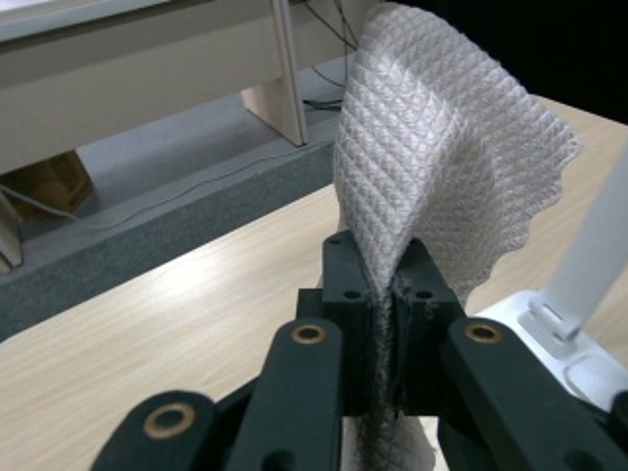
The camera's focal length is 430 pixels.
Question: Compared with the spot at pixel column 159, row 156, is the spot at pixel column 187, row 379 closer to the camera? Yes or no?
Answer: yes

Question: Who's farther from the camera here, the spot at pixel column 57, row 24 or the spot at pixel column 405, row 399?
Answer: the spot at pixel column 57, row 24

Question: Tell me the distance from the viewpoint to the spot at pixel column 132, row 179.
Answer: 6.2 ft

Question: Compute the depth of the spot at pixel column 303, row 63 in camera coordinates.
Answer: 5.6 ft

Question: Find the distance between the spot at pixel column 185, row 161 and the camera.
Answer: 6.4 ft

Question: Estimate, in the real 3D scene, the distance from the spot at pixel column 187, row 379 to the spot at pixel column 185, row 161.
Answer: 5.6 ft

